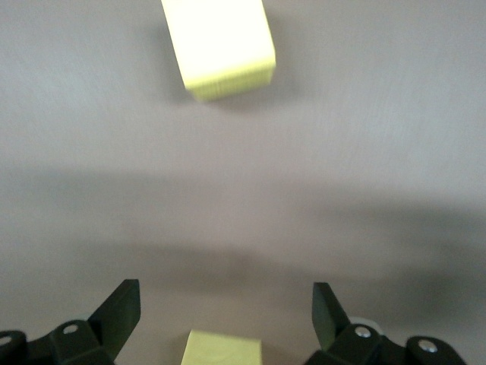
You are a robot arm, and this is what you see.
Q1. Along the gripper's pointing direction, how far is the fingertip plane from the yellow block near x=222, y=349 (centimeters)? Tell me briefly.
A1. 7.6cm from the fingertips.

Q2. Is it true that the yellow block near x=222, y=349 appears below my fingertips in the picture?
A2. Yes.

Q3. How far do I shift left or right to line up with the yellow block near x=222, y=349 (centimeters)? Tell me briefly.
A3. It's 0.9cm left.

